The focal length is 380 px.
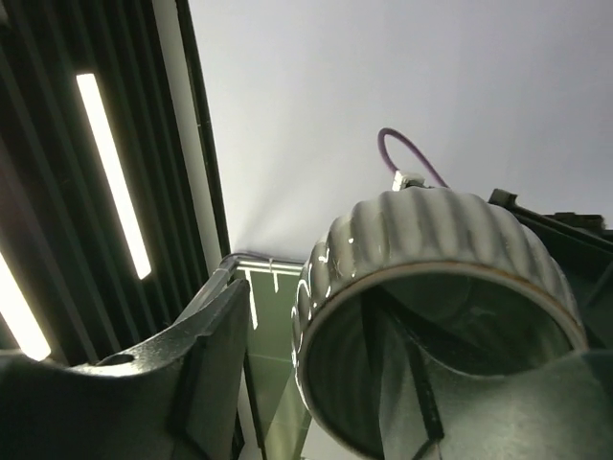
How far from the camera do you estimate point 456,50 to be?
680mm

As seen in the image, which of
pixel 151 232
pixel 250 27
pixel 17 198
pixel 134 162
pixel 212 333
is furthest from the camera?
pixel 151 232

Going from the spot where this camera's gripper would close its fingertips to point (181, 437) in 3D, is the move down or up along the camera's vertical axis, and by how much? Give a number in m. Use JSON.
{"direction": "down", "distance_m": 0.017}

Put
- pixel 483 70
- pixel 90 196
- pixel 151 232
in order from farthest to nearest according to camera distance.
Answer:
1. pixel 151 232
2. pixel 90 196
3. pixel 483 70

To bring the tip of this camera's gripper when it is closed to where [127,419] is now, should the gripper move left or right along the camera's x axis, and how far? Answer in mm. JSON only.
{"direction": "left", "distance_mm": 24}

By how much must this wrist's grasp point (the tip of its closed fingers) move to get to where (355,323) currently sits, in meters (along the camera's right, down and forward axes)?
(0.021, 0.018, 0.007)

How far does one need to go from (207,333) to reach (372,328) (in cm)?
5.0

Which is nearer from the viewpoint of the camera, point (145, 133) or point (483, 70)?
point (483, 70)

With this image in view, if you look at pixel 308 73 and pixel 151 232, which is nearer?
pixel 308 73

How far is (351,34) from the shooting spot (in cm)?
71.2

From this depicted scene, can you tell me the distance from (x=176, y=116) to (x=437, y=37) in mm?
2231

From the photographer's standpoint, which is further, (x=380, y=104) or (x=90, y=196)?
(x=90, y=196)

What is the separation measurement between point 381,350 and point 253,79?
80.8 cm

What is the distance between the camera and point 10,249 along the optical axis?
1657 mm

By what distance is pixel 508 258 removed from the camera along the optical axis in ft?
0.36

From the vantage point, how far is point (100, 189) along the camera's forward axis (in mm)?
2003

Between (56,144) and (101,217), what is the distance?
1.555 feet

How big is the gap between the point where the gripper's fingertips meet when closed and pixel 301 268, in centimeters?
83.8

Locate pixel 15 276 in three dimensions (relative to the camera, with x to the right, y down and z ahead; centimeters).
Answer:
(-134.0, 19.2, 168.6)

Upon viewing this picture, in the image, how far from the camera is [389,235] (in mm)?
115

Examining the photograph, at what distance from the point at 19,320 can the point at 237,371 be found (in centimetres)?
207.1

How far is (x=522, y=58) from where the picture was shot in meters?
0.66

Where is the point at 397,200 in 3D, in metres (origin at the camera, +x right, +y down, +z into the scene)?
(0.029, -0.011, 0.125)

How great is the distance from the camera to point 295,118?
32.41 inches

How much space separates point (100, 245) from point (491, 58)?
2020 mm

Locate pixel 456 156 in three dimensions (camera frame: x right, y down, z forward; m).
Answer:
(0.303, -0.161, 0.776)

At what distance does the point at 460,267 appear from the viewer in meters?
0.11
